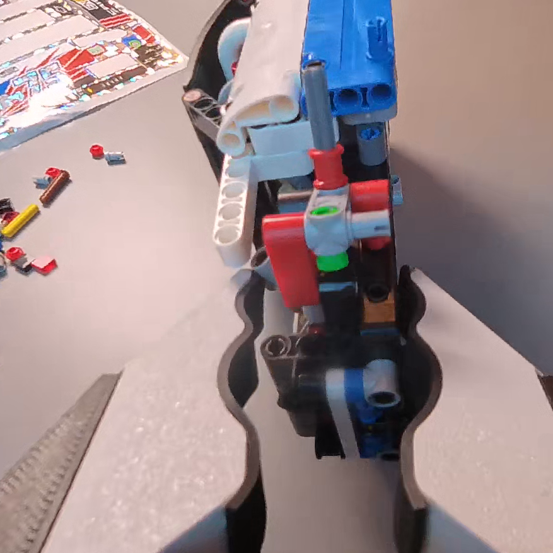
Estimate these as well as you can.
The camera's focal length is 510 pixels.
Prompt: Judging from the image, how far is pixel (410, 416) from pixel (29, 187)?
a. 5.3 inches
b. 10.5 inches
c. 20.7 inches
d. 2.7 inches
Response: b. 10.5 inches

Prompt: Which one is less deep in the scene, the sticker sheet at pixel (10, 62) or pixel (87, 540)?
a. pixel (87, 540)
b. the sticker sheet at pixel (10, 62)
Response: a. pixel (87, 540)

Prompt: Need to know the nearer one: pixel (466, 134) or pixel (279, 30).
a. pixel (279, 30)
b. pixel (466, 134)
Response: a. pixel (279, 30)

